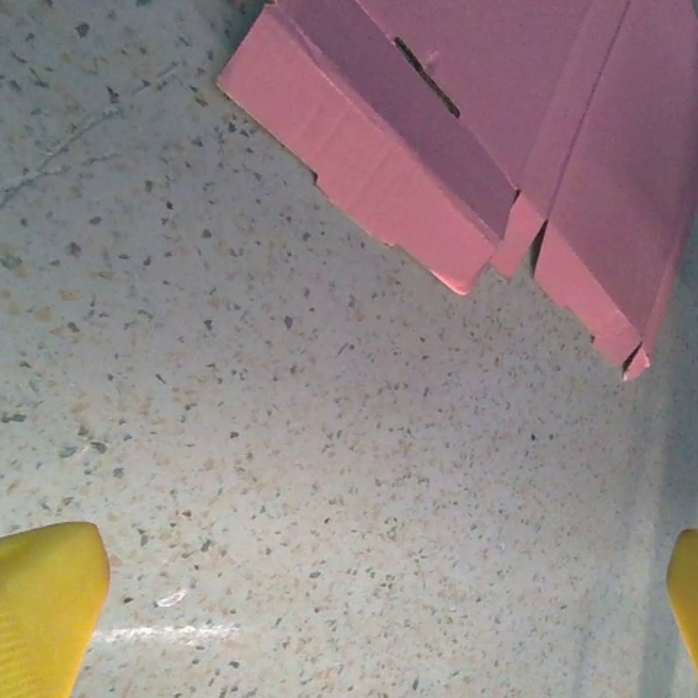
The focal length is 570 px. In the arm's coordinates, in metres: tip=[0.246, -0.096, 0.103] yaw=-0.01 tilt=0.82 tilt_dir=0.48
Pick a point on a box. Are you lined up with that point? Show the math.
Box: pixel (493, 117)
Spot straight below the gripper: (161, 438)
Gap right in the picture ~ 0.147 m
Gap up in the picture ~ 0.114 m
Picture right, in the arm's axes = (cos(yaw), sin(yaw)) = (cos(-0.01), sin(-0.01)) = (1.000, -0.010)
Picture up, in the arm's axes = (-sin(yaw), cos(yaw)) = (0.010, 1.000)
Move = gap right * picture right + gap up * picture up = 0.147 * (1.000, -0.010) + 0.114 * (0.010, 1.000) = (0.148, 0.113) m
Target = tip + move = (0.246, -0.096) + (0.148, 0.113) = (0.394, 0.017) m
Distance to move = sqrt(0.148**2 + 0.113**2) = 0.186 m
Lined up (within 0.02 m)? 0.186 >= 0.02, so no
